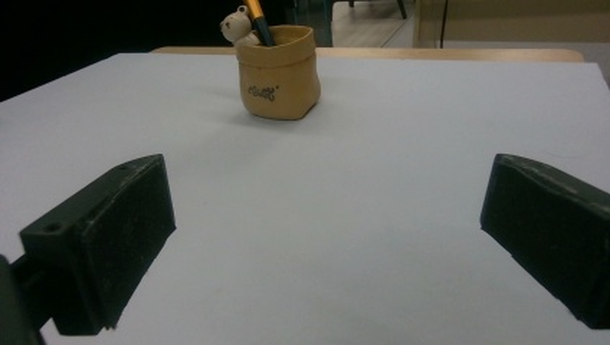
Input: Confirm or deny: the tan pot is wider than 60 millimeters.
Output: Yep.
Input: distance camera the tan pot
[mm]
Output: 295 millimeters.
